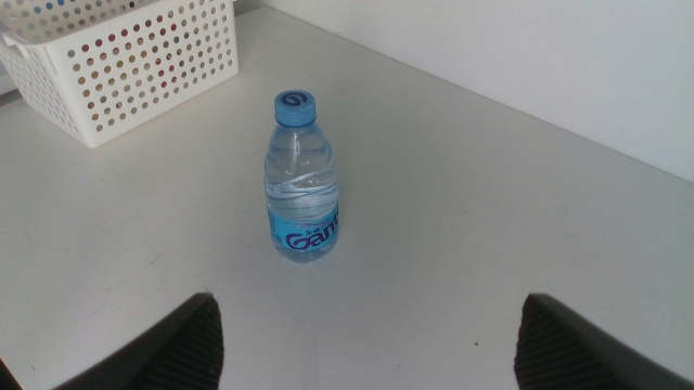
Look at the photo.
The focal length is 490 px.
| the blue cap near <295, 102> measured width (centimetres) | 3.0 |
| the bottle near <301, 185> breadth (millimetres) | 60 |
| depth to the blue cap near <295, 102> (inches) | 14.5 |
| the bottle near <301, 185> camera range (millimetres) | 399 |
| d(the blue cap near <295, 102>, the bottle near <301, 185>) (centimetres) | 6.9 |
